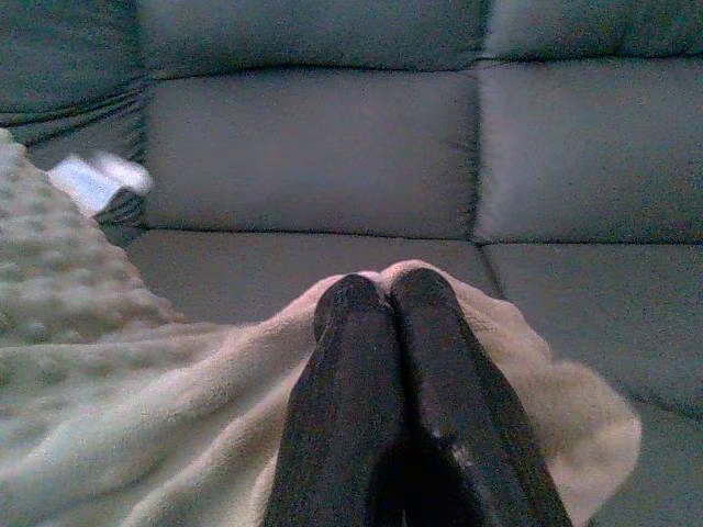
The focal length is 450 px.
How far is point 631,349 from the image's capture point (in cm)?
45.4

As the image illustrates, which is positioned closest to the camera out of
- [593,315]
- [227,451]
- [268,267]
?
[227,451]

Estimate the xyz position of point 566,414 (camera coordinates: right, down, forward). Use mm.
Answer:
(45, 33, 92)

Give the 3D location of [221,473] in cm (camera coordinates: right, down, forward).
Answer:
(-2.5, 4.2, 8.7)

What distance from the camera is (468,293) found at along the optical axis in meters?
0.117

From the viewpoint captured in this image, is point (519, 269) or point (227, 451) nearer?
point (227, 451)

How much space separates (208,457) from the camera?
88 millimetres

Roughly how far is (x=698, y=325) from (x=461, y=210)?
0.329 metres

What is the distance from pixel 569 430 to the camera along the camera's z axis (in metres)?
0.091

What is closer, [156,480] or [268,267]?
[156,480]

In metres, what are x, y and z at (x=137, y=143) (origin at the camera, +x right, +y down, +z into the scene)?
(-0.351, -0.189, 0.729)

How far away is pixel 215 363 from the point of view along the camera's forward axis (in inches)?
3.91

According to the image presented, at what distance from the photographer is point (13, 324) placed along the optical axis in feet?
0.406

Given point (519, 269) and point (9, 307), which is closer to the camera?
point (9, 307)

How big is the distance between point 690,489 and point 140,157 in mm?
796

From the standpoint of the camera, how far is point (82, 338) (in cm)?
13.0

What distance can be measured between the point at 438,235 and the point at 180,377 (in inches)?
24.37

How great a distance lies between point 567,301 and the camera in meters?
0.530

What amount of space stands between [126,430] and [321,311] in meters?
0.046

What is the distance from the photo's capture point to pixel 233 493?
0.281 ft

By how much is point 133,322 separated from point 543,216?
0.635 metres

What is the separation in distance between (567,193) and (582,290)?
0.565ft

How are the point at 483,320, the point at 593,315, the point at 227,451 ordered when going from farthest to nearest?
1. the point at 593,315
2. the point at 483,320
3. the point at 227,451
